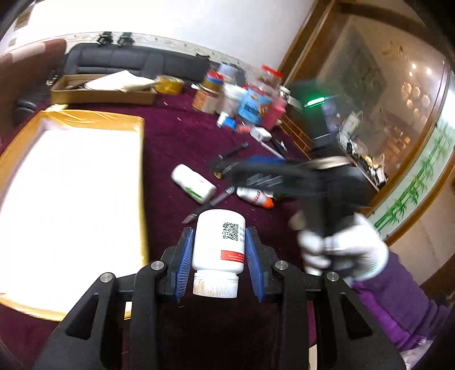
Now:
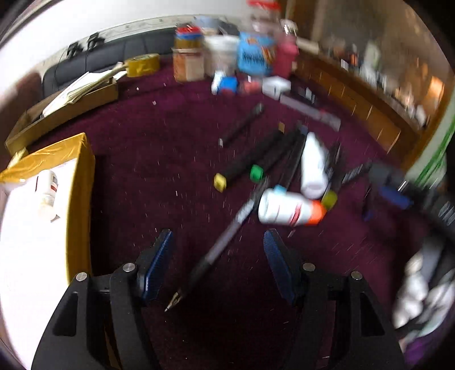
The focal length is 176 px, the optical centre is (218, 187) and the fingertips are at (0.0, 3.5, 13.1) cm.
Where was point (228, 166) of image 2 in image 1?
[223, 168]
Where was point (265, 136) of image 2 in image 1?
[247, 159]
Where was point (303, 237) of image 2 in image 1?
[259, 216]
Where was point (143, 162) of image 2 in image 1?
[172, 152]
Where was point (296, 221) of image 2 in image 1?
[256, 201]
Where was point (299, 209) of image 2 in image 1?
[259, 194]
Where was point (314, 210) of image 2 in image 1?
[266, 199]
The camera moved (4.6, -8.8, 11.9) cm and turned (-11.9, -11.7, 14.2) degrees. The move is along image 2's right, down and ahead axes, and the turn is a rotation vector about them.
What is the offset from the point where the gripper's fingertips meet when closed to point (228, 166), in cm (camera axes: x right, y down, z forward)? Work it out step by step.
Match in image 1: (223, 168)
Lens distortion: small
With the camera's turn undone = (223, 168) rotated by (11.9, 11.7, -14.2) degrees = (251, 124)
Disparity in y = 124 - 166 = -42 px
Pixels from centre = 124 - 187 = -63 px
Depth = (focal length * move down - pixels from centre * move ahead) / disparity = (176 * (-8.8) - (-63) * 11.9) / (-42) = (-1548.8 - (-749.7)) / (-42) = -799.1 / (-42) = 19.0 cm
Right of the camera = (x - centre x) * depth / focal length = (228 - 218) * 19.0 / 176 = 1.1 cm
Down from the camera = (y - centre y) * depth / focal length = (166 - 187) * 19.0 / 176 = -2.3 cm
Offset = (right, down, depth) - fingertips = (1.1, -2.3, 19.0) - (0.0, 3.5, 13.1) = (1.1, -5.8, 5.9) cm
Between the fingers? no
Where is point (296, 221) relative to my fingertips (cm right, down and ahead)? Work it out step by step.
Match in image 1: (256, 201)
Lens distortion: small
With the camera's turn undone = (256, 201) rotated by (11.9, 11.7, -14.2) degrees = (294, 149)
Disparity in y = 149 - 221 = -72 px
Pixels from centre = 149 - 187 = -38 px
Depth = (focal length * move down - pixels from centre * move ahead) / disparity = (176 * (-8.8) - (-38) * 11.9) / (-72) = (-1548.8 - (-452.2)) / (-72) = -1096.6 / (-72) = 15.2 cm
Right of the camera ~ 7.4 cm
Down from the camera ~ 3.3 cm
Offset = (right, down, depth) - fingertips = (7.4, 3.3, 15.2) - (0.0, 3.5, 13.1) = (7.4, -0.2, 2.1) cm
Between the fingers? no
